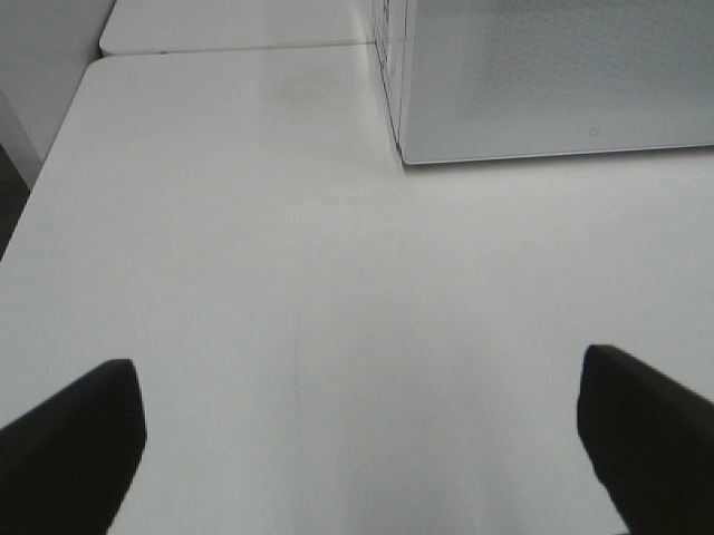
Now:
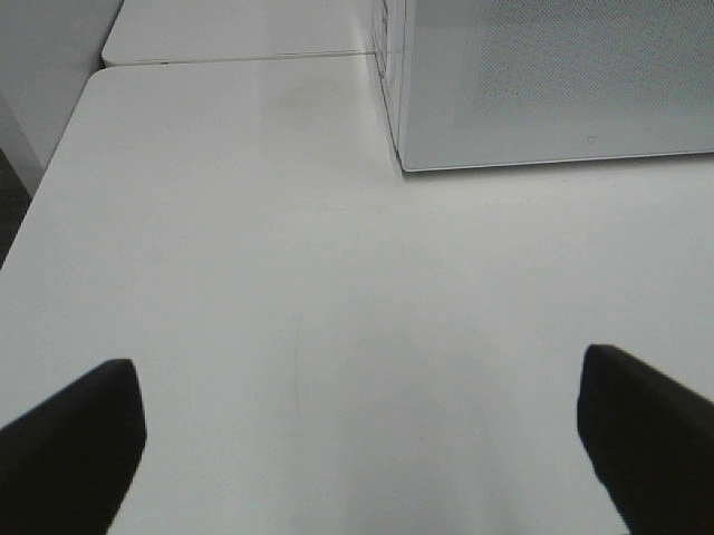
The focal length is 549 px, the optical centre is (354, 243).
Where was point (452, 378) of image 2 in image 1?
[452, 372]
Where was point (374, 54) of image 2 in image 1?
[375, 43]
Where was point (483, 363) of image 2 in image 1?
[484, 357]
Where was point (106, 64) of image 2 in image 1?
[104, 53]
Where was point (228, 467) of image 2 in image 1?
[227, 461]
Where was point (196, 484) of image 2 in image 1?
[196, 478]
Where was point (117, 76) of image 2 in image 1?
[116, 66]
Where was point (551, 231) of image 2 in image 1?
[553, 223]
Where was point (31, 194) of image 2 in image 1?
[30, 187]
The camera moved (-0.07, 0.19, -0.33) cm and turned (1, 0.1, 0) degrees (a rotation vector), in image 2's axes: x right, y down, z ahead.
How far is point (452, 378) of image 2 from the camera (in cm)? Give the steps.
In image 1: (452, 372)
Lens distortion: small
Corrected for the turn = (452, 372) rotated by (-1, -0.1, 0) degrees = (451, 382)
Shift in y = 382 - 378 = 4 px, too small to triangulate
Estimated depth ≈ 39.6 cm
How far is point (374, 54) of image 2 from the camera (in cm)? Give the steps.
In image 1: (375, 43)
Lens distortion: small
Corrected for the turn = (375, 43) rotated by (-1, -0.1, 0) degrees = (374, 54)
Shift in x = 374 - 374 = 0 px, too small to triangulate
Estimated depth ≈ 70.8 cm
